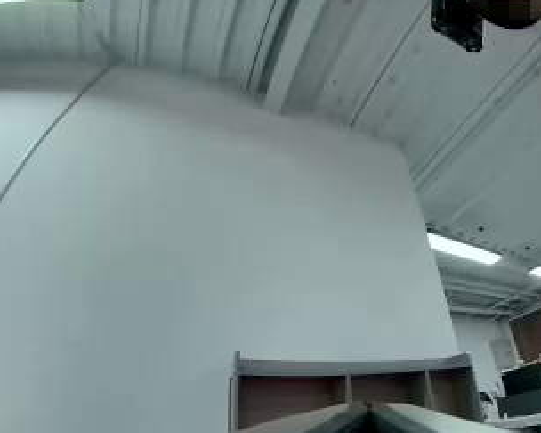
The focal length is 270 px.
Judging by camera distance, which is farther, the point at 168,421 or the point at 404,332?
the point at 404,332

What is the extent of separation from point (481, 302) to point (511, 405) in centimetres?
228.5

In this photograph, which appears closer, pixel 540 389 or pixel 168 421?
pixel 168 421

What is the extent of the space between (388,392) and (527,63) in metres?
2.14

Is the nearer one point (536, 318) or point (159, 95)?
point (159, 95)

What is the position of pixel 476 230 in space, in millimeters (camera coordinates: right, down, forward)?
(2235, 85, 2395)

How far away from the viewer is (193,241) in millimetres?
1021

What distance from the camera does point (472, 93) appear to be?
1442 millimetres

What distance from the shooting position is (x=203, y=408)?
673 millimetres

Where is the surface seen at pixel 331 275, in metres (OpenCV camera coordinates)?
(0.237, 0.233, 1.037)

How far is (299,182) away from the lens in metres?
1.34

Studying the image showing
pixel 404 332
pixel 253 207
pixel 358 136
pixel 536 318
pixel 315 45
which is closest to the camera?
pixel 404 332

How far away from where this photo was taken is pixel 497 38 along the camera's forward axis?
1.15 meters

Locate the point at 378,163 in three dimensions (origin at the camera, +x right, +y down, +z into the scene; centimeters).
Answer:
(66.9, -36.5, 164.5)

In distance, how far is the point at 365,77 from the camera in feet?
5.19

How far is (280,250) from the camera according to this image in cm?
106.7

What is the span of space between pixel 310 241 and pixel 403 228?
561mm

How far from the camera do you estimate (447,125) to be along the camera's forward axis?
1662mm

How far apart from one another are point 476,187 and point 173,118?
240.1cm

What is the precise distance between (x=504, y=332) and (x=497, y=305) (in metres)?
0.85

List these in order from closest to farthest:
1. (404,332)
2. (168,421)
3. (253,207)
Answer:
(168,421), (404,332), (253,207)

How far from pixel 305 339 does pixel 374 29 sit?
5.419ft

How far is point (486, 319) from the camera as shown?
11.955 ft
